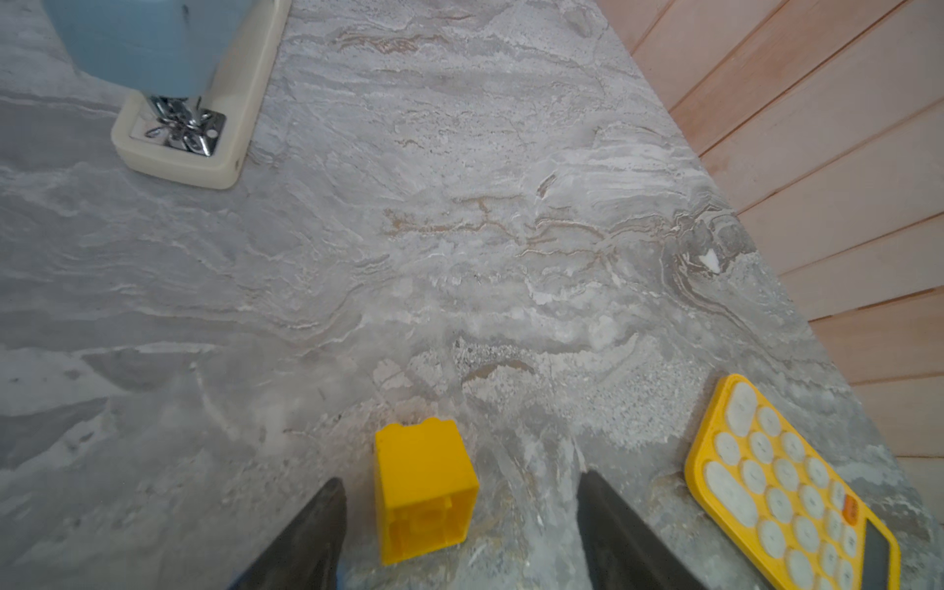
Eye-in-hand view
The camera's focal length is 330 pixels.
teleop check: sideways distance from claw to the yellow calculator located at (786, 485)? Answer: right by 18.8 cm
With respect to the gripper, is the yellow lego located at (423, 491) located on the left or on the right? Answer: left
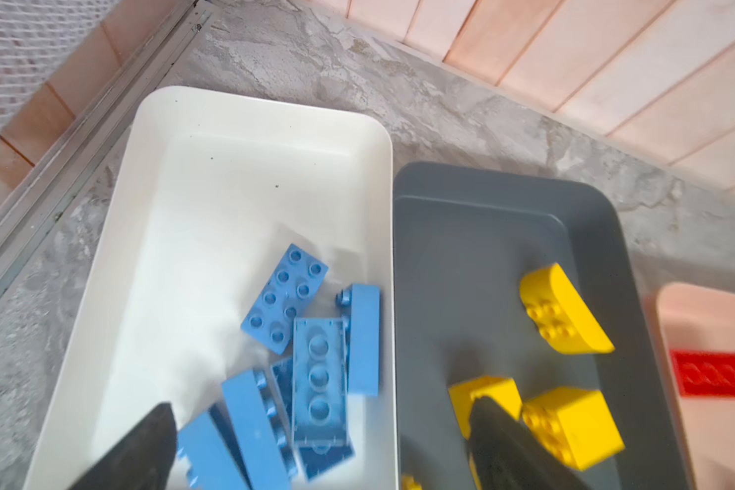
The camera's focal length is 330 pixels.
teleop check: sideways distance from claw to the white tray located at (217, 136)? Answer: left by 8.3 cm
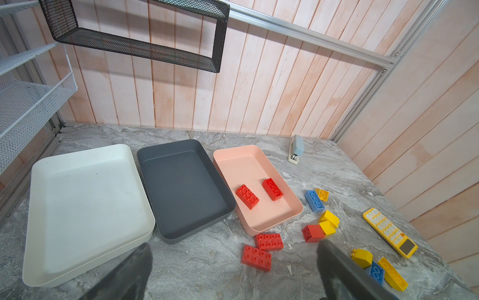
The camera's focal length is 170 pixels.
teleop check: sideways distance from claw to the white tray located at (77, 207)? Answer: left by 33.9 cm
